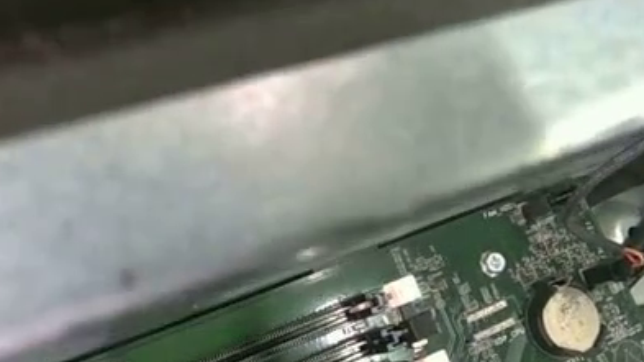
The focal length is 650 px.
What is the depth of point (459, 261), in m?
0.20
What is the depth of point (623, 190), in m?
0.24
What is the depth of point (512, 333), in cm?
19.5
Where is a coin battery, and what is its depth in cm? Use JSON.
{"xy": [562, 315], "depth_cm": 19.4}
